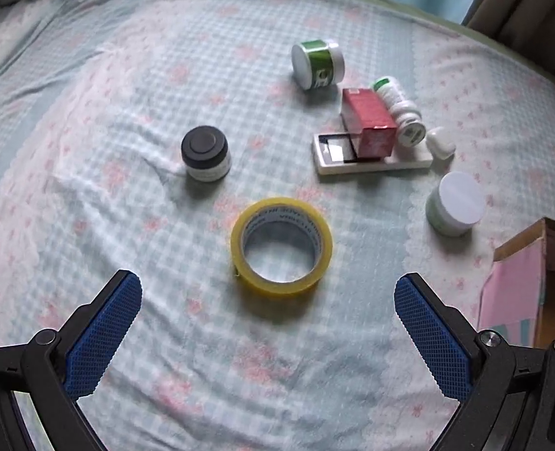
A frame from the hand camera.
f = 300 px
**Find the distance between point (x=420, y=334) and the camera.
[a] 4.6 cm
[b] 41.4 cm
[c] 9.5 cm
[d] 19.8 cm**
[c]

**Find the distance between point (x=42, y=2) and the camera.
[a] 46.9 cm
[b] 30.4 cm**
[a]

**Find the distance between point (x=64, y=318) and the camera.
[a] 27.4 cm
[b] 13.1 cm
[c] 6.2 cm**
[a]

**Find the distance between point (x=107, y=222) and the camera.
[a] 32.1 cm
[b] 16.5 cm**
[a]

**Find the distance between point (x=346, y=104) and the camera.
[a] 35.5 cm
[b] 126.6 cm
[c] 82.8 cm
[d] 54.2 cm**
[a]

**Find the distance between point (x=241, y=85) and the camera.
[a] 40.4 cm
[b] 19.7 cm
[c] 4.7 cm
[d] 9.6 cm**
[a]

